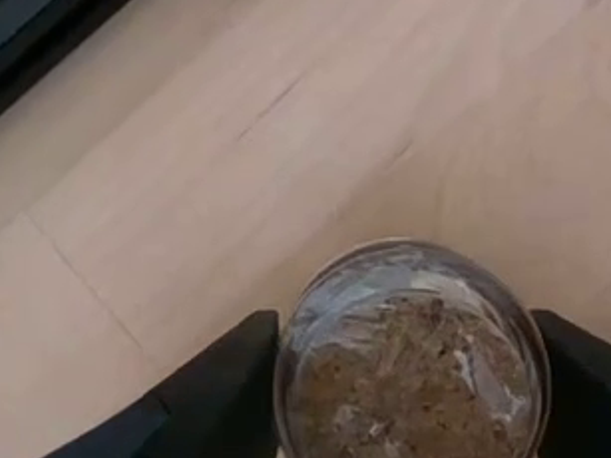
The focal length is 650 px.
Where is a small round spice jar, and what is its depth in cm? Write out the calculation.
Pixel: (410, 399)
Edge pixels: (286, 325), (536, 449)
Size in pixels = √((536 - 286)² + (449 - 325)²) = 279 px
Real size ≈ 3.7 cm
Depth = focal length · real size / size in pixels = 650 · 3.7 / 279 = 8.6 cm
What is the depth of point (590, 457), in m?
0.079
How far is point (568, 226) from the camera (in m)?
0.136
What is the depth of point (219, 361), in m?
0.085
